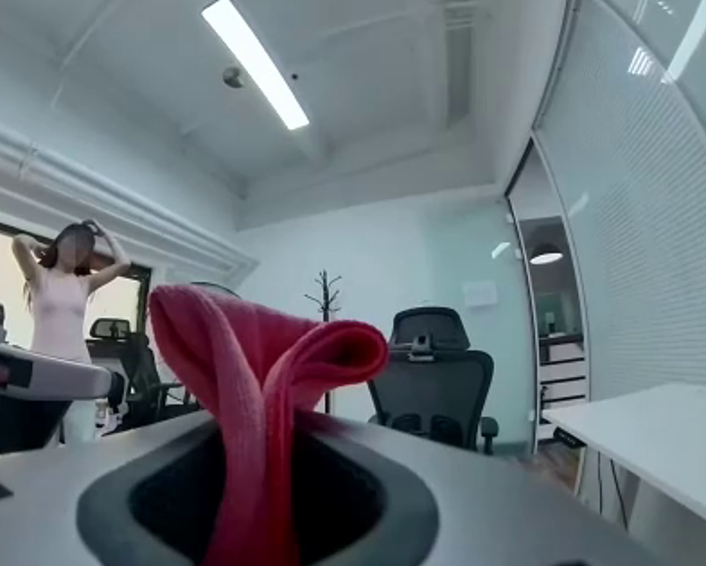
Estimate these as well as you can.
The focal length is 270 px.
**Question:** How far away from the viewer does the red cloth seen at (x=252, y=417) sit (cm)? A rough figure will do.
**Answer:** 7 cm

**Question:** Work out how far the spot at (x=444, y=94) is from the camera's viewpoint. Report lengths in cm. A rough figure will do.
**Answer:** 254 cm

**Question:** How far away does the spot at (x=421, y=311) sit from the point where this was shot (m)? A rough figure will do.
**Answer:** 1.20 m

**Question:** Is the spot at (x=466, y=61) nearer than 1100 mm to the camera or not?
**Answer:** no

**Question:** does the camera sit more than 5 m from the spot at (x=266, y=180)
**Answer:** no

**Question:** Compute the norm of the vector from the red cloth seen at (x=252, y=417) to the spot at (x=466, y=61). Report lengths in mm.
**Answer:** 3365 mm

